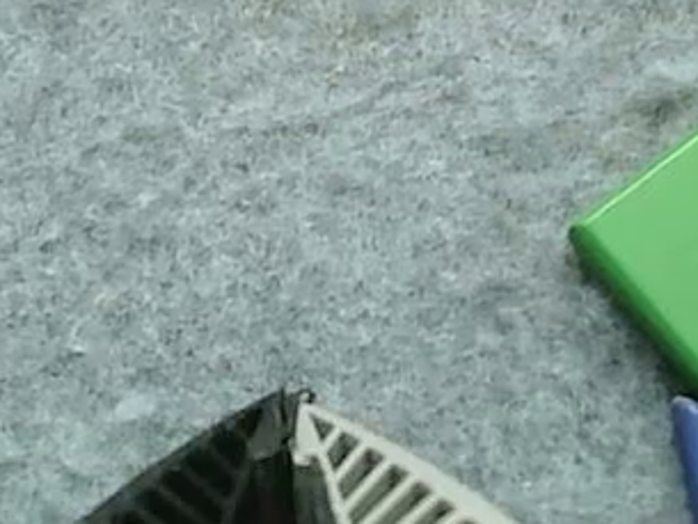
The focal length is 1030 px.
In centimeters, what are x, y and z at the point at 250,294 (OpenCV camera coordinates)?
(-1.5, 0.5, 15.5)

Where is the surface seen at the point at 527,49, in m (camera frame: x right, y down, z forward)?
(0.027, -0.032, 0.158)

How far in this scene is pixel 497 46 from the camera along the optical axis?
0.159m

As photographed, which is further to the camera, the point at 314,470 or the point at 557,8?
the point at 557,8

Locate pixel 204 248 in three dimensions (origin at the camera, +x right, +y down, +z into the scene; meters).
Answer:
(-0.022, -0.002, 0.159)

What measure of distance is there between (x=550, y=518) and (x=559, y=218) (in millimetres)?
42

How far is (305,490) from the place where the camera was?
0.113 m

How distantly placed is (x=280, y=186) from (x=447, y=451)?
4.8cm

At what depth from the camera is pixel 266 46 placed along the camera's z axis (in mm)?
165

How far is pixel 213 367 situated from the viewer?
154mm

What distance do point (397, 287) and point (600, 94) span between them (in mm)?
42

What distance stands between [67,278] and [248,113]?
0.126ft

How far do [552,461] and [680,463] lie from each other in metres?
0.017

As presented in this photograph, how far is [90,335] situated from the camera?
158mm

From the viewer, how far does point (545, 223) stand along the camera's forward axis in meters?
0.150

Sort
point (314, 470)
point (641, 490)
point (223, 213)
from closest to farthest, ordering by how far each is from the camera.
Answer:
point (314, 470)
point (641, 490)
point (223, 213)

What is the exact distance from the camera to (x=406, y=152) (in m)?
0.157

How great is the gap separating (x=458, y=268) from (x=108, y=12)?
0.073 metres

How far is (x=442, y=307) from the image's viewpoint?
0.492ft

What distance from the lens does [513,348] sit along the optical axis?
0.482 feet

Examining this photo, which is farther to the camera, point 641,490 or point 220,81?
point 220,81

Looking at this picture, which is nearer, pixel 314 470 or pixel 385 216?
pixel 314 470

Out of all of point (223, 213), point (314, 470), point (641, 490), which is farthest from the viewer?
point (223, 213)
